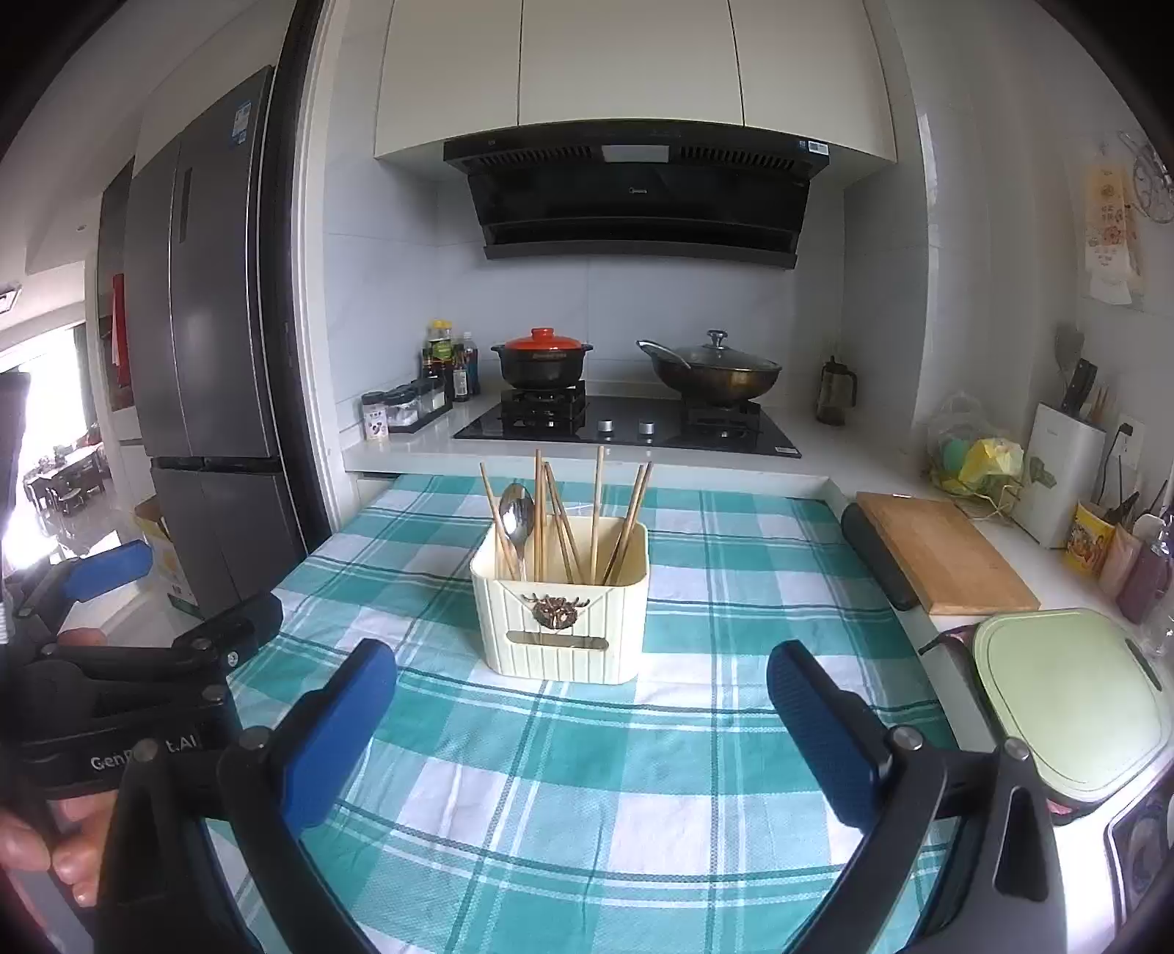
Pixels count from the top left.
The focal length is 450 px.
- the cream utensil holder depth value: 40.2 centimeters.
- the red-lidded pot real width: 20.4 centimeters.
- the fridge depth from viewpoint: 94.5 centimeters.
